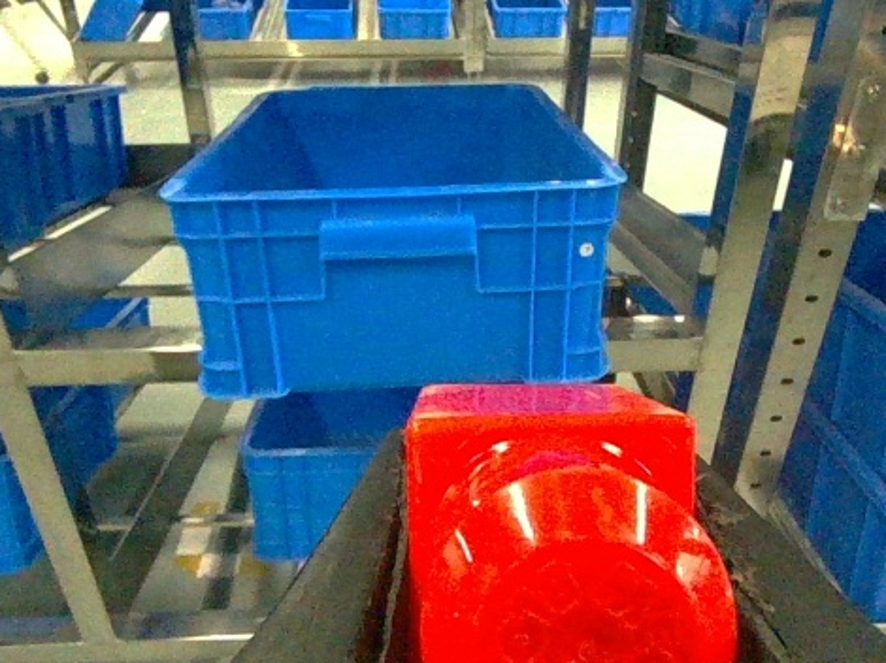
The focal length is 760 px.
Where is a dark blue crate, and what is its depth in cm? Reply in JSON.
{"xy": [368, 255], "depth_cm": 50.9}
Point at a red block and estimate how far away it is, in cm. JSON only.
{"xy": [574, 584], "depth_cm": 6.2}
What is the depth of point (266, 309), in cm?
53.5
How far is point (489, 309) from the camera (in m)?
0.55
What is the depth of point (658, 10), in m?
1.17
